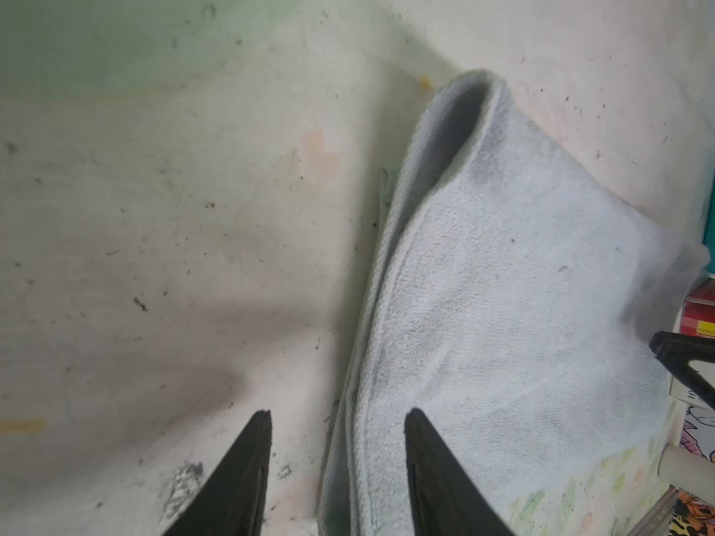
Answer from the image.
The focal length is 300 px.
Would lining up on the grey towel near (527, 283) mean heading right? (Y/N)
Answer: Y
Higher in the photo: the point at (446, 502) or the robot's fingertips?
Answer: the robot's fingertips
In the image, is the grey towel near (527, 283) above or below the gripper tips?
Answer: above
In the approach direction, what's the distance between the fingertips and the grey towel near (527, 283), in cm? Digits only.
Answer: 7.2
